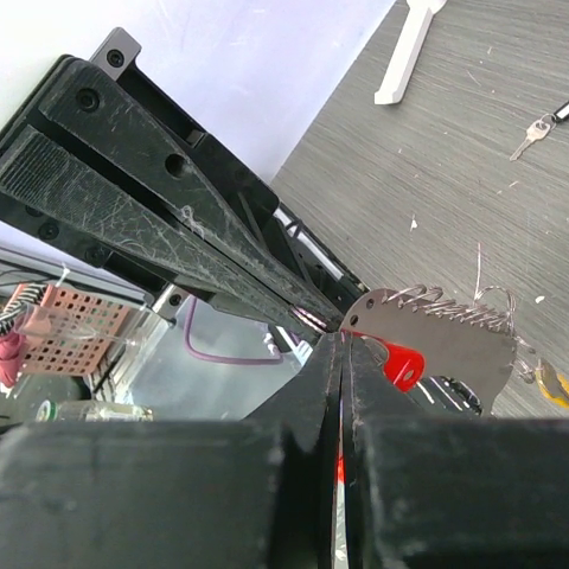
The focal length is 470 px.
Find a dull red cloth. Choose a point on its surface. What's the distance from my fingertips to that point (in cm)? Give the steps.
Where the fingertips would meet: pixel (342, 345), depth ≈ 14.9 cm
Dull red cloth: pixel (6, 349), depth ≈ 85.4 cm
Ahead = object depth - fingertip depth = 85.4 - 14.9 = 70.5 cm
Right of the fingertips ≈ -63.3 cm
Down from the fingertips ≈ 9.2 cm
Total distance = √(ahead² + right² + down²) = √(70.5² + (-63.3)² + 9.2²) = 95.2 cm
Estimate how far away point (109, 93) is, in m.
0.150
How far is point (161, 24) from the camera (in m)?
0.647
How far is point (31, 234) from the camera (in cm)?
16.4
